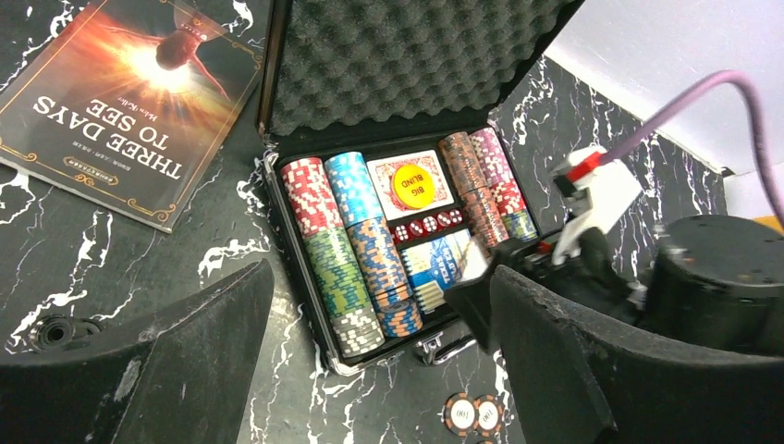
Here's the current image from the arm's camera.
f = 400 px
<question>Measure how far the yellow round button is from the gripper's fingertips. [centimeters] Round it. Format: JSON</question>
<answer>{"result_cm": 28}</answer>
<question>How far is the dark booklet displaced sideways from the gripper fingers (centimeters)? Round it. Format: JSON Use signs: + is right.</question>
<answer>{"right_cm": -22}</answer>
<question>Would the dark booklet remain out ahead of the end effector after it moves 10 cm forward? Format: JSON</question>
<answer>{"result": true}</answer>
